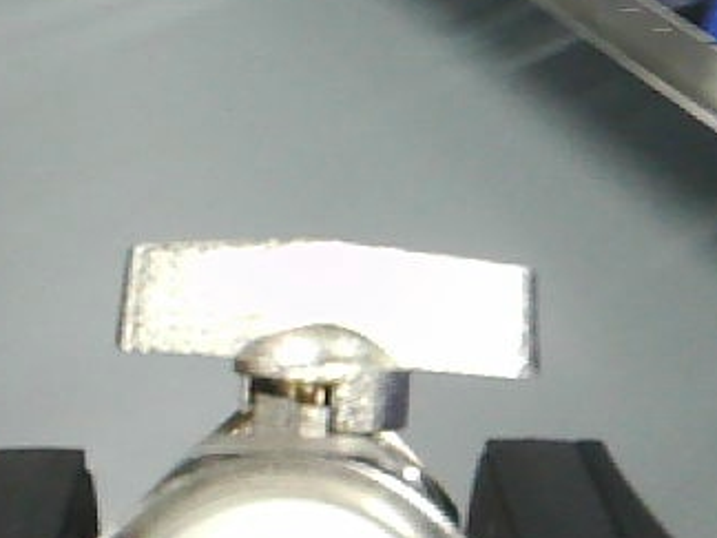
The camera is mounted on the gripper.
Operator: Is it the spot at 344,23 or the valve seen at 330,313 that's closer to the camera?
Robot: the valve seen at 330,313
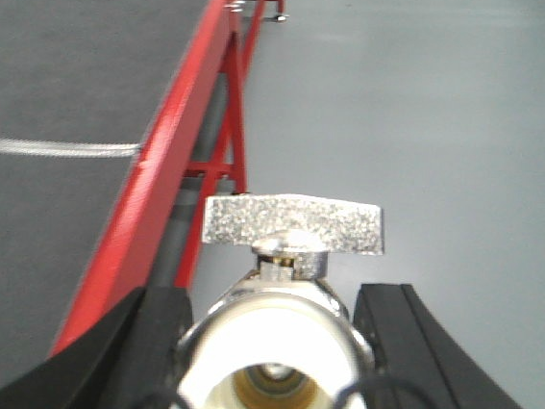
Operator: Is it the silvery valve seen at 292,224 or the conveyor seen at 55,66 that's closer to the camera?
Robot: the silvery valve
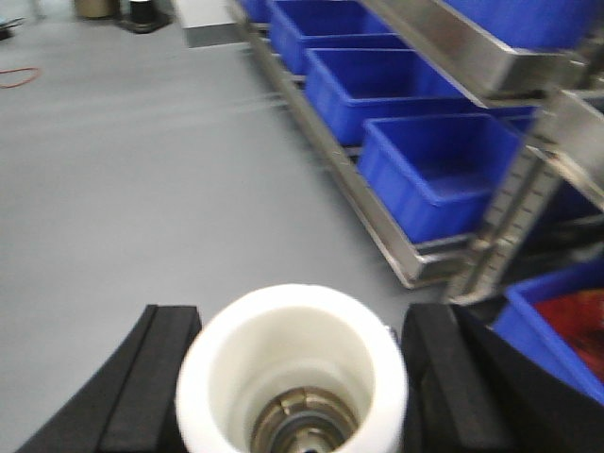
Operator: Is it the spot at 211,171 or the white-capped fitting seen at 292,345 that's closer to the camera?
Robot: the white-capped fitting seen at 292,345
